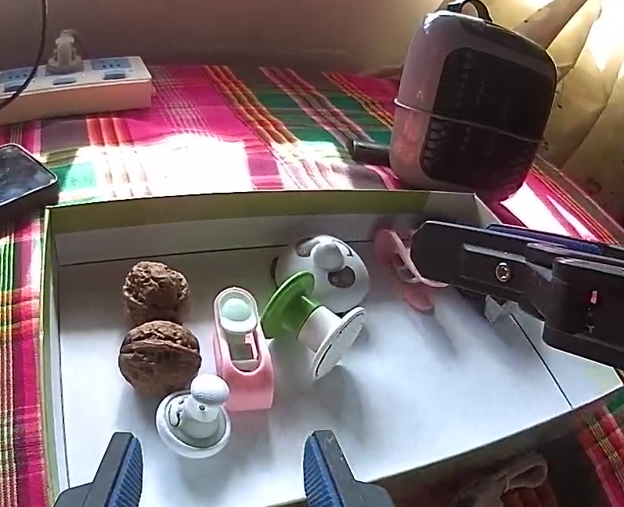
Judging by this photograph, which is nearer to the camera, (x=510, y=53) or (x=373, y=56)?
(x=510, y=53)

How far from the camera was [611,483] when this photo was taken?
0.189 m

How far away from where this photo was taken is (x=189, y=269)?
0.225m

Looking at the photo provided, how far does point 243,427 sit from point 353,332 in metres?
0.059

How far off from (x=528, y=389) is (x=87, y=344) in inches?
8.24

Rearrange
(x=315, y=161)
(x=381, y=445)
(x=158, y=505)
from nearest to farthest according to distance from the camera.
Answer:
(x=158, y=505) < (x=381, y=445) < (x=315, y=161)

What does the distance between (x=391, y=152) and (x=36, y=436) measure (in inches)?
11.30

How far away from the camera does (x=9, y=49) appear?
1.353 ft

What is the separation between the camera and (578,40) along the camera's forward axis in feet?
1.907

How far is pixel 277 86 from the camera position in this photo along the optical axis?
0.470 metres

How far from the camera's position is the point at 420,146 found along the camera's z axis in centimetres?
32.1

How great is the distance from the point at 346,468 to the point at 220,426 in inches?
2.69

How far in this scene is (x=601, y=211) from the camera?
0.454 m

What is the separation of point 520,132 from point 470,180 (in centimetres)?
5.3

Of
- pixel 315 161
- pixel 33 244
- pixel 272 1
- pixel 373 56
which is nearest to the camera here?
pixel 33 244

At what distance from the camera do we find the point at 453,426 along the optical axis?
192 mm

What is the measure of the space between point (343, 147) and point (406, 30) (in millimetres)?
336

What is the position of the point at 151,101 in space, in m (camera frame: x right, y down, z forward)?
(-0.131, -0.134, 0.384)

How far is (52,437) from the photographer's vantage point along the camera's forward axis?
118 mm

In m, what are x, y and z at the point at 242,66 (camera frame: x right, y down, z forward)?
(-0.070, -0.211, 0.511)

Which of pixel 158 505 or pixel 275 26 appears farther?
pixel 275 26

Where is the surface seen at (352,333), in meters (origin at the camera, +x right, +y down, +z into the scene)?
(0.017, 0.032, 0.192)
